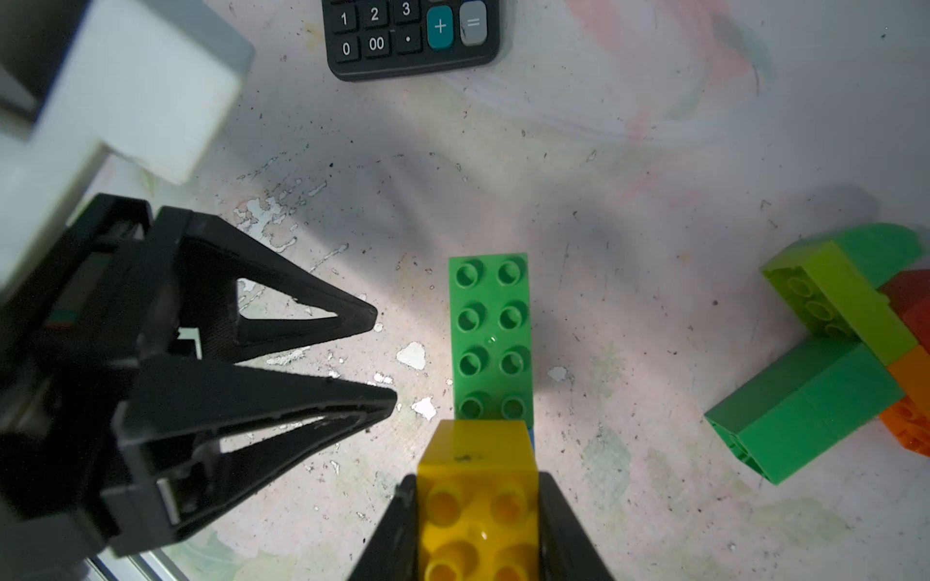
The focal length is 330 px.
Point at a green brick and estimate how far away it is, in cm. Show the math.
Pixel: (489, 332)
Endpoints: (451, 352), (531, 349)
Size in the image = sqrt((531 - 451)^2 + (352 - 349)^2) = 80 px
Physical size: about 3.1 cm
Depth = focal length * physical size / size in the image = 330 * 3.1 / 80 = 12.8 cm
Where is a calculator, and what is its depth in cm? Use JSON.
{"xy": [413, 40], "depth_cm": 21.9}
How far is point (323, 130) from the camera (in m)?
0.24
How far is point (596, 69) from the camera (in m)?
0.22
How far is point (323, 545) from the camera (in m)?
0.24
